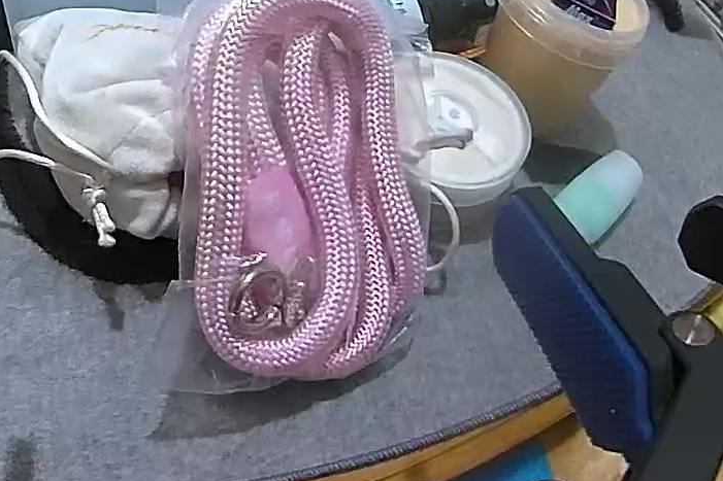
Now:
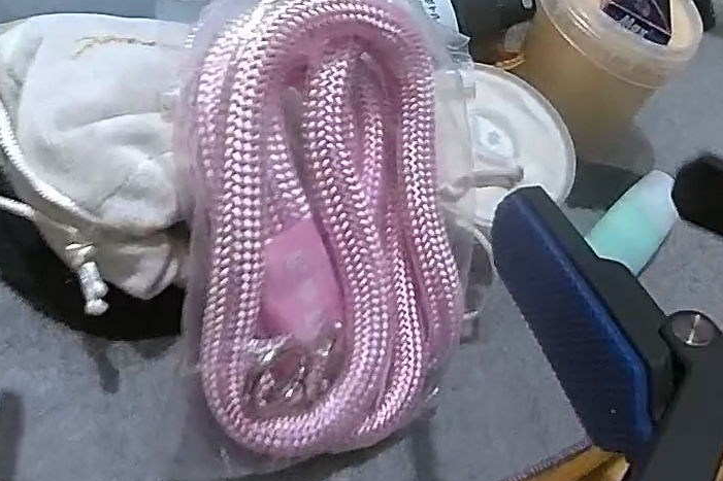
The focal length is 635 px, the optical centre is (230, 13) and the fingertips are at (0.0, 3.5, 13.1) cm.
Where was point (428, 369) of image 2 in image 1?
[395, 310]
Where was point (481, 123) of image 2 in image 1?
[442, 101]
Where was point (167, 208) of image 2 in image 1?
[166, 157]
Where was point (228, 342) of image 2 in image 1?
[215, 269]
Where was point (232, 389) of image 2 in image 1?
[219, 310]
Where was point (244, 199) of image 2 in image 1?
[228, 146]
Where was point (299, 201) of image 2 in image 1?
[275, 149]
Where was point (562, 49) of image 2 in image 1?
[519, 39]
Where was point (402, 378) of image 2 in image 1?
[371, 314]
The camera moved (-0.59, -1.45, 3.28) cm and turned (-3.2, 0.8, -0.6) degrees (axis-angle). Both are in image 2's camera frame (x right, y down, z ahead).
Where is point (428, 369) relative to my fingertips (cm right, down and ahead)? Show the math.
In image 1: (395, 310)
Lens distortion: too large to triangulate
Depth by eye: about 14.0 cm
Right of the camera: about 5.1 cm
Down from the camera: about 9.2 cm
From the fingertips = (right, down, depth) - fingertips = (5.1, 9.2, 14.0) - (0.0, 3.5, 13.1) = (5.1, 5.7, 0.9) cm
If I closed now, would that point be between the fingertips? no
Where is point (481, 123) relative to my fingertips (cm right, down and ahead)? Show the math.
In image 1: (442, 101)
Lens distortion: large, but it has little effect on this depth
Without the rotation = (442, 101) rotated by (3.2, -0.8, 0.6) degrees = (430, 67)
Parallax in y = 67 - 123 = -56 px
Pixels from centre = 67 - 13 = 54 px
Depth = (focal length * move down - pixels from centre * move ahead) / parallax = (635 * (-1.45) - 54 * 3.28) / (-56) = (-920.75 - 177.12) / (-56) = -1097.87 / (-56) = 19.6 cm
Right of the camera: about 8.3 cm
Down from the camera: about 3.6 cm
From the fingertips = (right, down, depth) - fingertips = (8.3, 3.6, 19.6) - (0.0, 3.5, 13.1) = (8.3, 0.1, 6.5) cm
If I closed now, would that point be between the fingertips? no
